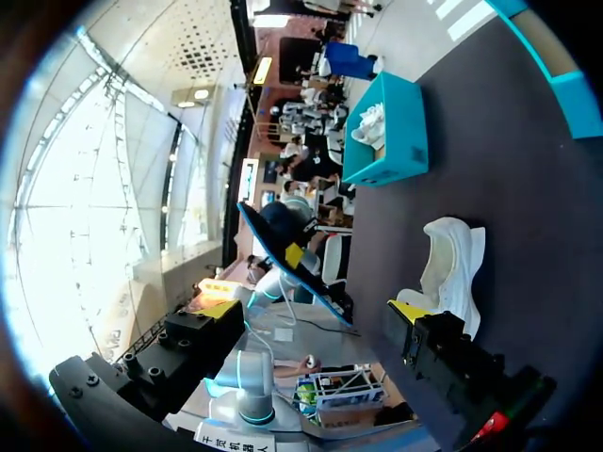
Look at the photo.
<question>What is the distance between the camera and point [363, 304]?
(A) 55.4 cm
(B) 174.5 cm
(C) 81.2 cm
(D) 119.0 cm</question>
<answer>C</answer>
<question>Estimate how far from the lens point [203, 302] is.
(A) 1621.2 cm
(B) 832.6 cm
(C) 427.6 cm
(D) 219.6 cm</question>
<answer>C</answer>
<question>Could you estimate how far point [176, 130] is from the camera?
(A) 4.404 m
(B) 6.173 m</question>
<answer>A</answer>
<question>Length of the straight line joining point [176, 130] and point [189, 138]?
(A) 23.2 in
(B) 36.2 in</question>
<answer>A</answer>
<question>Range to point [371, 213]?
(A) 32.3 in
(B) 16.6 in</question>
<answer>A</answer>
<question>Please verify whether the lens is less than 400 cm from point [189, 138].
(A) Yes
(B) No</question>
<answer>B</answer>
